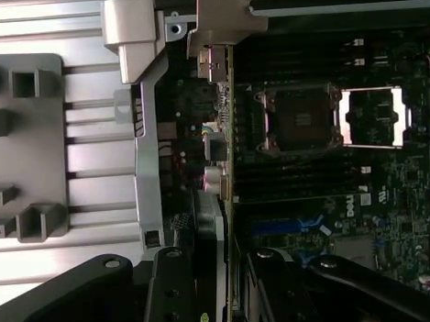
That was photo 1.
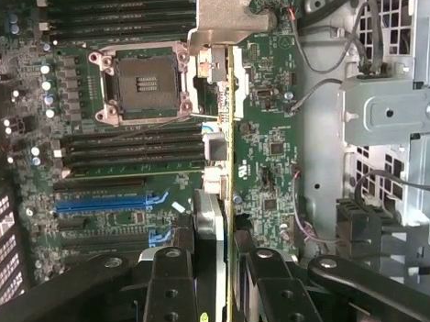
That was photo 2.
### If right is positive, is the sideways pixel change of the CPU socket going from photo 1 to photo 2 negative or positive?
Negative

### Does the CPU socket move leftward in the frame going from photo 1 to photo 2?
Yes

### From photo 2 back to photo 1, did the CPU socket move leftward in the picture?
No

